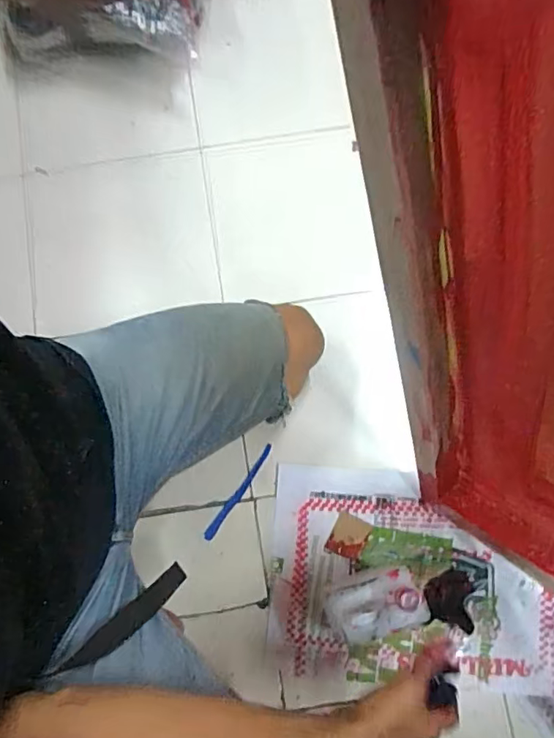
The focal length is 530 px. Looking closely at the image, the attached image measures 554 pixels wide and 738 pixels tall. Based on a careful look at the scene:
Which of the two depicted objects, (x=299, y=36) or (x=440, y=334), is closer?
(x=440, y=334)

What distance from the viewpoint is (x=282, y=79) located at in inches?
40.62

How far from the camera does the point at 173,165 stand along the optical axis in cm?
98.2

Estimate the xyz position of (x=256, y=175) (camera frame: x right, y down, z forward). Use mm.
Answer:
(-39, -303, 982)

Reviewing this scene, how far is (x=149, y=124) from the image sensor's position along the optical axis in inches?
38.97

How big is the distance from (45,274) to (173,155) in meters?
0.298

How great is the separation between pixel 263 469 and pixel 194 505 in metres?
0.114

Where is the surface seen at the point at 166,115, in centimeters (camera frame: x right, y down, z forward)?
(-18.8, -39.9, 98.7)

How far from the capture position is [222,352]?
2.055ft

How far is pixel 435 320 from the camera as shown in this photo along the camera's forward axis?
0.546 metres

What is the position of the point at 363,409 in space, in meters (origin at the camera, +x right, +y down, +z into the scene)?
(0.127, 0.074, 0.804)

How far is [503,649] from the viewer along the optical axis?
0.670 meters

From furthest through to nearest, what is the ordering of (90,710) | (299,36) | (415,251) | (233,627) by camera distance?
(299,36) > (233,627) > (415,251) > (90,710)

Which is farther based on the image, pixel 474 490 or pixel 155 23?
pixel 155 23

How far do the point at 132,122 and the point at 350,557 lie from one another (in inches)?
31.58

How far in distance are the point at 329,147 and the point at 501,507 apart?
2.115 ft

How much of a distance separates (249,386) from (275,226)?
0.450 m

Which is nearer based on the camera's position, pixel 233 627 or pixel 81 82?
pixel 233 627

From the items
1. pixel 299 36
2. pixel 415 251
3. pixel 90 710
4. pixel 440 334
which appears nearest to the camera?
pixel 90 710

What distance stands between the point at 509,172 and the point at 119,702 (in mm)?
492

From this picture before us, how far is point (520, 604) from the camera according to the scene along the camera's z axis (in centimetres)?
69.1

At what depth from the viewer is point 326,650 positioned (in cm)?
67.4

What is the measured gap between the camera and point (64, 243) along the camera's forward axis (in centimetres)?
98.2
